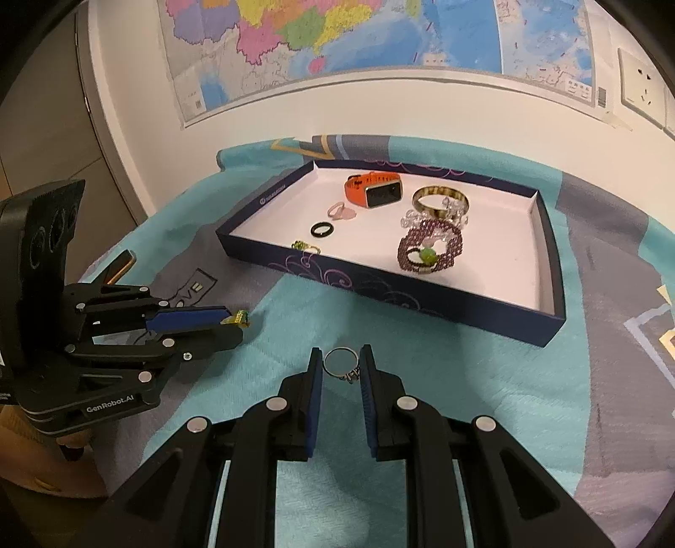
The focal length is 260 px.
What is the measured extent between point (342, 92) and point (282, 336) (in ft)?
1.233

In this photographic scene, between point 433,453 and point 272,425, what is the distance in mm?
47

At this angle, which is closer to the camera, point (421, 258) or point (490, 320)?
point (490, 320)

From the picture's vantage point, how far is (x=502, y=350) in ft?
0.448

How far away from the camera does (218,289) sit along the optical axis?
221 mm

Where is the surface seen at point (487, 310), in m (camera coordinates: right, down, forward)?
(0.088, 0.011, 0.135)

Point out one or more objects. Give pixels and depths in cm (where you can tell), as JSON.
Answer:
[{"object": "shallow navy tray", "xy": [422, 302], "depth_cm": 15.9}, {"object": "thin silver ring", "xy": [341, 362]}, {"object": "map", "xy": [337, 38]}]

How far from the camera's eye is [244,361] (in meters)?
0.165

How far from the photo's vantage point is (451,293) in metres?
0.141

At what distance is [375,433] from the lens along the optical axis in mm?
70

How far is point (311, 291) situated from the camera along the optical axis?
7.88 inches

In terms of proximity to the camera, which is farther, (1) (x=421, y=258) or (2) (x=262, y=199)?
(2) (x=262, y=199)

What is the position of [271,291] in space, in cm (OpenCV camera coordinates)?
(-5.5, -0.1, 20.8)

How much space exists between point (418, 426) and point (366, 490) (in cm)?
6.8

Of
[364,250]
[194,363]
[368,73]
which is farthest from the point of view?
[368,73]

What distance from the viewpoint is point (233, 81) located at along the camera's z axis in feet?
1.237

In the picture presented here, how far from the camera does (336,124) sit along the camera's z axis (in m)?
0.367

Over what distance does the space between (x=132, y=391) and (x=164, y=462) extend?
55mm
